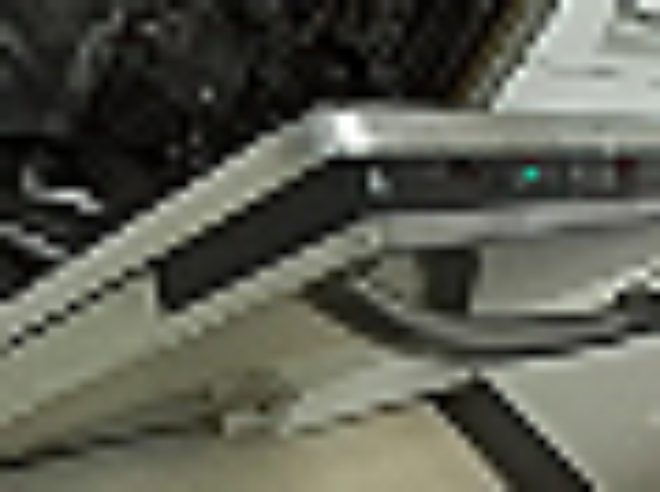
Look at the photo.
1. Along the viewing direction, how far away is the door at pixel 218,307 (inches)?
It's 21.6 in away.
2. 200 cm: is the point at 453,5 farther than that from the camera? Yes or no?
No
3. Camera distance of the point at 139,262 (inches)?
The point at 139,262 sits about 23.0 in away.
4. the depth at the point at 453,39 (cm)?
I'd say 105.1 cm.
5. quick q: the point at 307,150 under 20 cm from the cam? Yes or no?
No
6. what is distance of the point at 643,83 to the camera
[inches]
The camera is 48.5 in from the point at 643,83.
